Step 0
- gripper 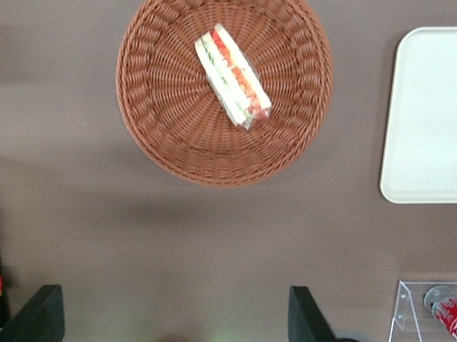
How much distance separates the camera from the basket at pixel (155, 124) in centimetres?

I'd estimate 57.1 centimetres.

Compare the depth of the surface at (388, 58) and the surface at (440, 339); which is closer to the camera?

The surface at (388, 58) is closer.

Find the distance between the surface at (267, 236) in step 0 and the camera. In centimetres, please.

65.2 centimetres, roughly.

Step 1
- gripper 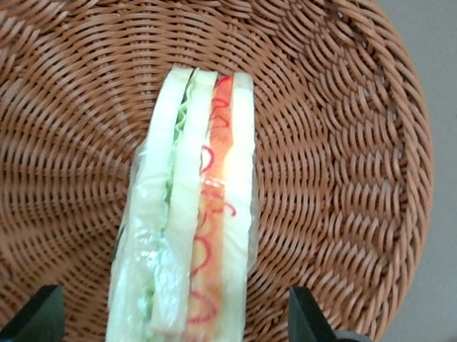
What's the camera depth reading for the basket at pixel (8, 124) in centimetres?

Around 22.2 centimetres.

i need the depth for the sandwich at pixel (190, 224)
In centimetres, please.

The sandwich at pixel (190, 224) sits about 15.5 centimetres away.

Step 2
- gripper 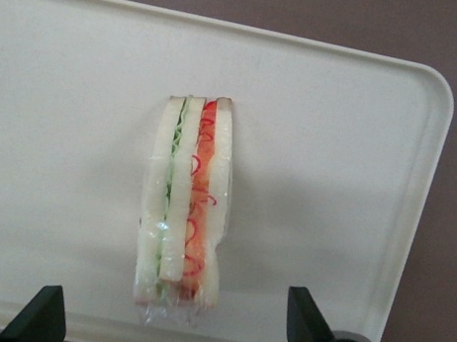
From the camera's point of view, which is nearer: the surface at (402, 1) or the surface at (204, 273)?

The surface at (204, 273) is closer to the camera.

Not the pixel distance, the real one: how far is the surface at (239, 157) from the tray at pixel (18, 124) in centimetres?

It comes to 16.7 centimetres.

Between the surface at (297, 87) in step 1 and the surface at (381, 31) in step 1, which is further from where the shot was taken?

The surface at (297, 87) in step 1 is deeper.

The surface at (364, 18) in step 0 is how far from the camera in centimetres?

Somewhere near 55.6 centimetres.

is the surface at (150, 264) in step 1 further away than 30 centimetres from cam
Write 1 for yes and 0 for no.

0

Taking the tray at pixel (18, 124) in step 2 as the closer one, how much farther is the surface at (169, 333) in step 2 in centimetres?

Looks like 4.3 centimetres.

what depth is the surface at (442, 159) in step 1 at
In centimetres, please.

Roughly 27.7 centimetres.

